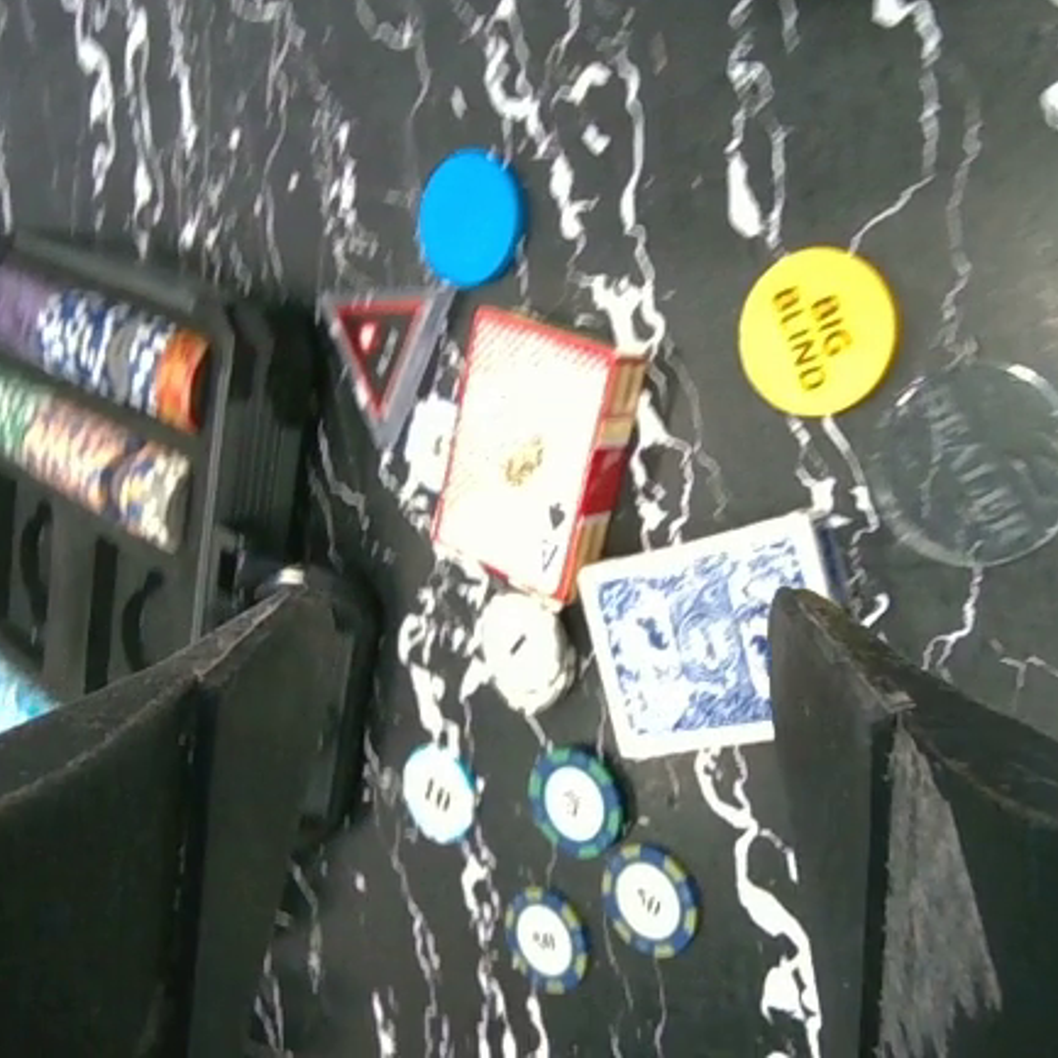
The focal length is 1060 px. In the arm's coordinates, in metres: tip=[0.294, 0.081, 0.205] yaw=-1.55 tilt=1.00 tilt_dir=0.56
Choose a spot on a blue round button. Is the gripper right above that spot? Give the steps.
Blue round button: pixel (470, 221)
Spot straight below the gripper: (981, 507)
Error right in the picture ≈ -0.190 m
Error up in the picture ≈ 0.100 m
Picture right, in the arm's axes = (cos(yaw), sin(yaw)) = (cos(-1.55), sin(-1.55)) = (0.021, -1.000)
Picture up, in the arm's axes = (-sin(yaw), cos(yaw)) = (1.000, 0.021)
Move = error right * picture right + error up * picture up = -0.190 * (0.021, -1.000) + 0.100 * (1.000, 0.021) = (0.096, 0.192) m
New position = tip + move = (0.294, 0.081) + (0.096, 0.192) = (0.390, 0.273) m
Length of the move = sqrt(0.096^2 + 0.192^2) = 0.215 m
Lined up (within 0.02 m)? 0.215 >= 0.02, so no
